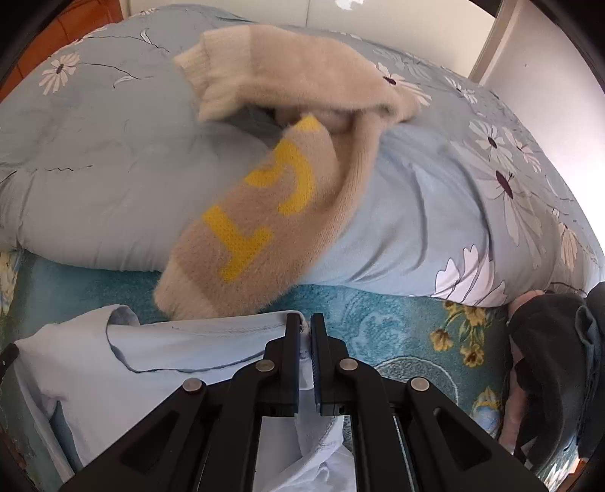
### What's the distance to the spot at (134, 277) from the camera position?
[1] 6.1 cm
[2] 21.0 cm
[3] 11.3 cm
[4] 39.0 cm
[2] 21.0 cm

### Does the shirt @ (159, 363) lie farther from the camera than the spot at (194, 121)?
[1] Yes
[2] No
[2] No

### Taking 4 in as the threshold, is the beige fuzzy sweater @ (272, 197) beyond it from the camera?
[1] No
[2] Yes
[2] Yes

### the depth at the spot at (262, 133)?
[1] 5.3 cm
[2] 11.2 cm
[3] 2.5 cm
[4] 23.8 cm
[4] 23.8 cm

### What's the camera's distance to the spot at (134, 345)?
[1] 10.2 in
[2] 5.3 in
[2] 5.3 in

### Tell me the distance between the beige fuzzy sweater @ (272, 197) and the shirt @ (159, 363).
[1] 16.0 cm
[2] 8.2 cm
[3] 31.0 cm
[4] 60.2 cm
[1] 16.0 cm

